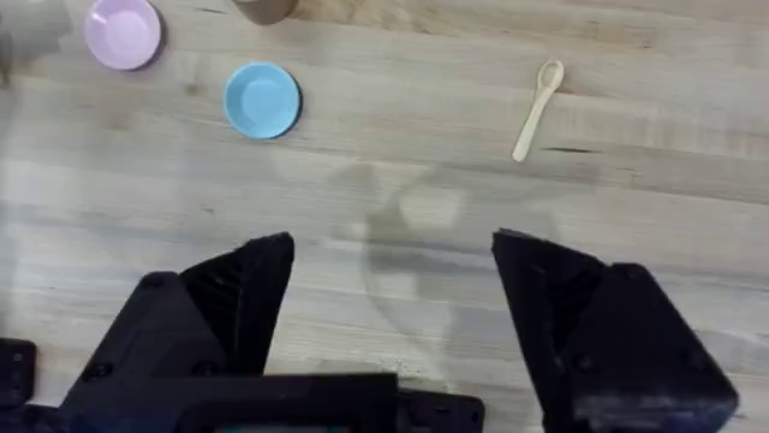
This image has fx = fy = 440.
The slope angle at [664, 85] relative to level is 0°.
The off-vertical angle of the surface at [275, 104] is 84°.
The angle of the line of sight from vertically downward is 4°.
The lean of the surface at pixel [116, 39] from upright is 88°.
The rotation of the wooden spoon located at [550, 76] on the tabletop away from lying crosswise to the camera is 65°.
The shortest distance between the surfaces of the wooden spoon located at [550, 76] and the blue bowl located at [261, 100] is 0.226 metres.
